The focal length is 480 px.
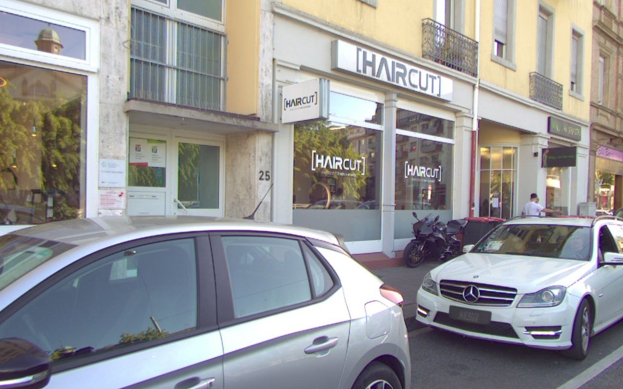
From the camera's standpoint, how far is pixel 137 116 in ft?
22.3

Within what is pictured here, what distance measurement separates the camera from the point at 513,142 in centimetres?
1577

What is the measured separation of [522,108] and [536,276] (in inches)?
426

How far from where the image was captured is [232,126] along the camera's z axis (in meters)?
7.63

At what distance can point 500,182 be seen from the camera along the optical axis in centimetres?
1785

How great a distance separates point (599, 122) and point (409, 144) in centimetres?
868

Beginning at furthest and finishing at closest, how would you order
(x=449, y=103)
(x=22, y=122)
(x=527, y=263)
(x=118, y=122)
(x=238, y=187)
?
(x=449, y=103) → (x=22, y=122) → (x=238, y=187) → (x=118, y=122) → (x=527, y=263)

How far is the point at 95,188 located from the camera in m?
5.89

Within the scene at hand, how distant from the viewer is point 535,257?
5.60 m

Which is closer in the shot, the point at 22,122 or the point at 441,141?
the point at 22,122

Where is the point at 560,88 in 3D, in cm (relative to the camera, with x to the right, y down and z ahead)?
(820, -337, 1638)

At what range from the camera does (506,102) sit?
1386 cm

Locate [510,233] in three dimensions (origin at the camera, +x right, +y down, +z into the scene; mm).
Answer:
(2963, 561, 7310)

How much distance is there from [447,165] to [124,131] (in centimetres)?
820

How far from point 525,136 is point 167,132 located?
1253 centimetres

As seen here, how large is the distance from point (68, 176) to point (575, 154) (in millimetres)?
17590

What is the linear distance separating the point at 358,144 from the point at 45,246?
8.96m

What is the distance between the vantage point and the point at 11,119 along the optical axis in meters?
9.69

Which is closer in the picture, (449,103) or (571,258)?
(571,258)

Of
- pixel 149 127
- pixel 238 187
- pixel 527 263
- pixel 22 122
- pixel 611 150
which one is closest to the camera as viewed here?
pixel 527 263

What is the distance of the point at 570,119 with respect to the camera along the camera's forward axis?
55.9ft

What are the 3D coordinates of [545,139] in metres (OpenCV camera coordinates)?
(7.43, -1.68, 15.78)

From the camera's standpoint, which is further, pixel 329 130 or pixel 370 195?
pixel 329 130
